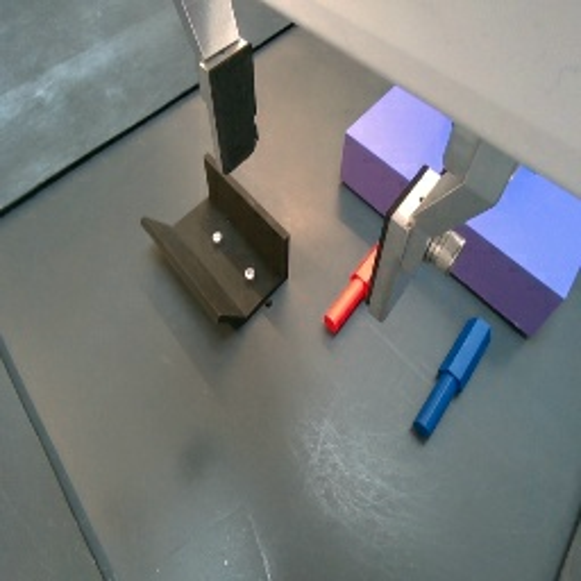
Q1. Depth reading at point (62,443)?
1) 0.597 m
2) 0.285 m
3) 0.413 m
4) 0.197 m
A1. 2)

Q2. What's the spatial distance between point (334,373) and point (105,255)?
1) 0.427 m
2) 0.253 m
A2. 2)

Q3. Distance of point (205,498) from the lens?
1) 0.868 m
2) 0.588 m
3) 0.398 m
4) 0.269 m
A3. 4)

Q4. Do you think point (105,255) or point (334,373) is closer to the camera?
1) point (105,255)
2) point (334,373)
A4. 2)

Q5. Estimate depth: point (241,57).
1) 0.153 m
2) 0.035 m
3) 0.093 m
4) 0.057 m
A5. 1)

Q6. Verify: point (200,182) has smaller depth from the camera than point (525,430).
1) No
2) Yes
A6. 1)

